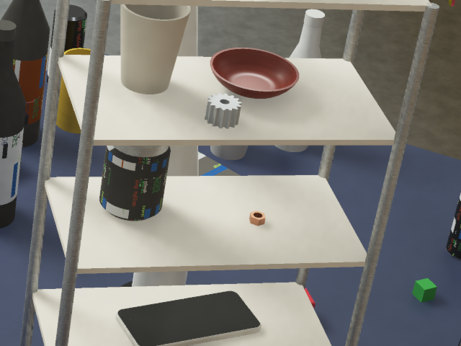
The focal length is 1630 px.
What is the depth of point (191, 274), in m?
2.258
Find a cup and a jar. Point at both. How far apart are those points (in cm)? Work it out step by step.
Cup: at (150, 45), depth: about 165.6 cm
Jar: at (134, 180), depth: about 173.6 cm
Offset across the image: about 14.0 cm
Depth offset = 173.6 - 165.6 = 8.0 cm
Straight-line distance = sqrt(offset across the image^2 + depth offset^2) = sqrt(14.0^2 + 8.0^2) = 16.1 cm
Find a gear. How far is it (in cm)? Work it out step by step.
Position in the image: (222, 110)
Opposite edges: (206, 108), (239, 113)
Apparent size = sqrt((239 - 206)^2 + (113 - 108)^2) = 33 px
Physical size: about 3.5 cm
Depth = focal length * physical size / apparent size = 1630 * 3.5 / 33 = 172.9 cm
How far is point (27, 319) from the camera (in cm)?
191.2
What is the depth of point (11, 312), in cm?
212.2
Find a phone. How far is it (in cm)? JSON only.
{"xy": [189, 321], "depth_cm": 187.9}
